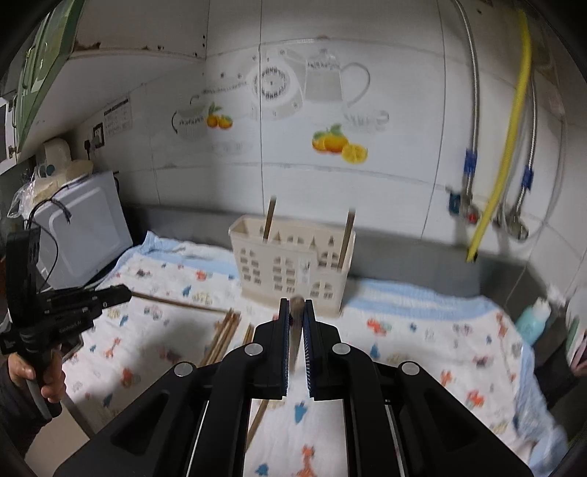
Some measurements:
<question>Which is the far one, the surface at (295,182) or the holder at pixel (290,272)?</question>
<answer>the surface at (295,182)</answer>
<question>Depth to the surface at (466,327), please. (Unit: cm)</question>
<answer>approximately 33.3 centimetres</answer>
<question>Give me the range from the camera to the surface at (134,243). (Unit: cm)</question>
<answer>approximately 60.1 centimetres</answer>
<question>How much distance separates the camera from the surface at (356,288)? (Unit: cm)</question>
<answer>approximately 44.5 centimetres</answer>
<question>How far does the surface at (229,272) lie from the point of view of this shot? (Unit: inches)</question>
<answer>approximately 19.4 inches</answer>
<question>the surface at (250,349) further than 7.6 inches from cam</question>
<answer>no</answer>
